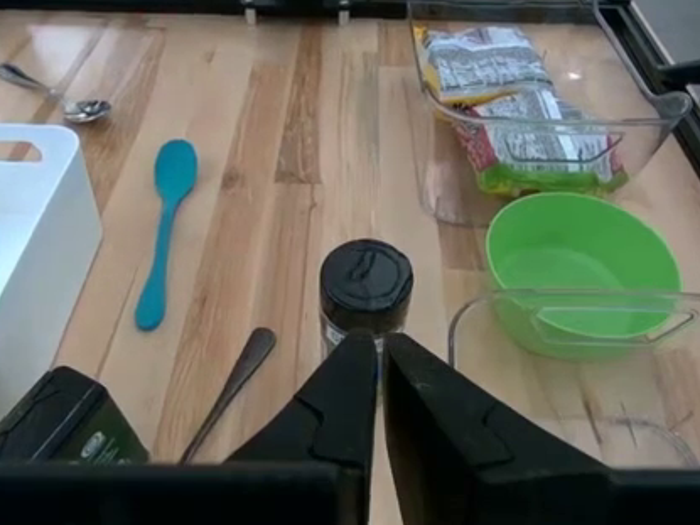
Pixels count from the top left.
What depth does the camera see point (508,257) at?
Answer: roughly 0.393m
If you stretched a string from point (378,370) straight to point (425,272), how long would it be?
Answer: roughly 0.311m
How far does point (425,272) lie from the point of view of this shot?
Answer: roughly 0.398m
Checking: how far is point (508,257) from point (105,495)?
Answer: roughly 0.382m
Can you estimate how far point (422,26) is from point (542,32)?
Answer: roughly 0.138m
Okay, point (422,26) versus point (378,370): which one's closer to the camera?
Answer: point (378,370)
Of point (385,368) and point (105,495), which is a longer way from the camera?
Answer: point (385,368)
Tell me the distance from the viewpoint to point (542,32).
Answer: roughly 0.637m
